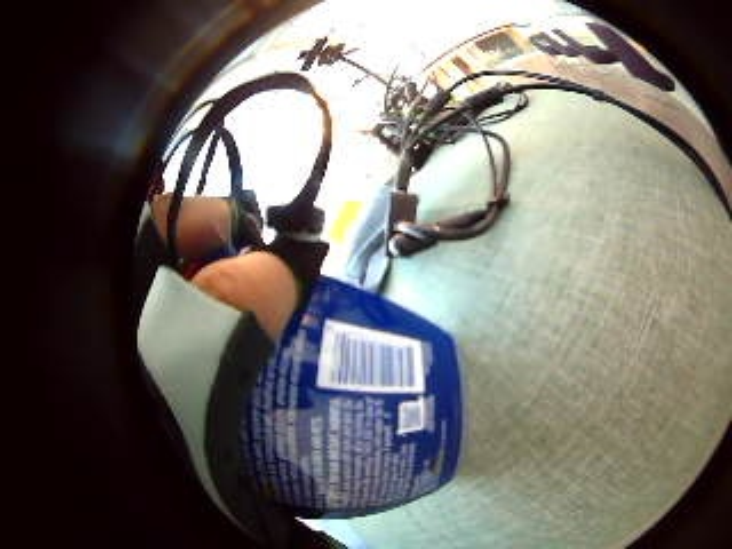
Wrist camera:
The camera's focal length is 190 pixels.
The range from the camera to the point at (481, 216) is 0.111 m.
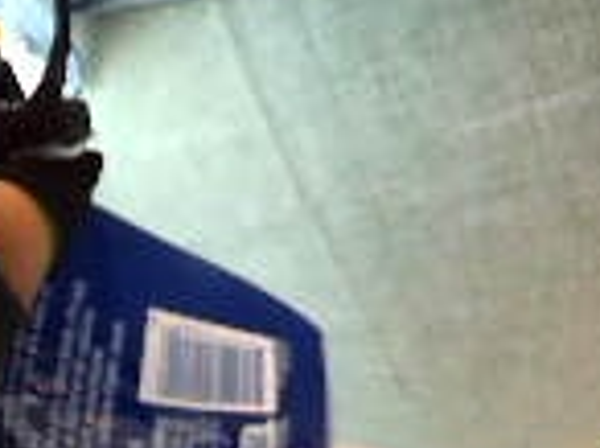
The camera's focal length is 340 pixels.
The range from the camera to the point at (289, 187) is 0.126 m.
